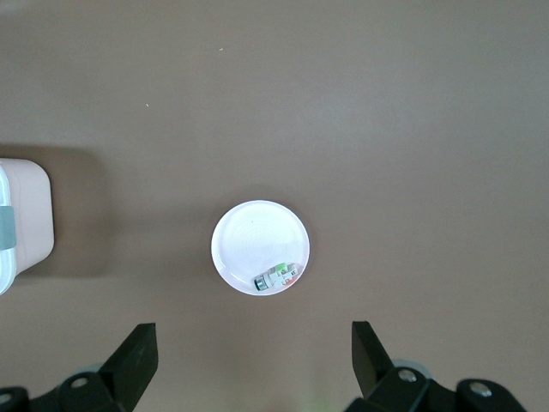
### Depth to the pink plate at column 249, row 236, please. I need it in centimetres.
It's roughly 63.4 cm from the lens.

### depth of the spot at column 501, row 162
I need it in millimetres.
I'd estimate 607 mm.

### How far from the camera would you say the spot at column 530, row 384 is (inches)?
It's about 26.5 in away.

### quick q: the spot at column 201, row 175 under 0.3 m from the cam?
no

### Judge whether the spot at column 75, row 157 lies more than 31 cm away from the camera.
yes

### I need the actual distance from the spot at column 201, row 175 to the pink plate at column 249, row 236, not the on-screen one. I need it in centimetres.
The distance is about 14.6 cm.

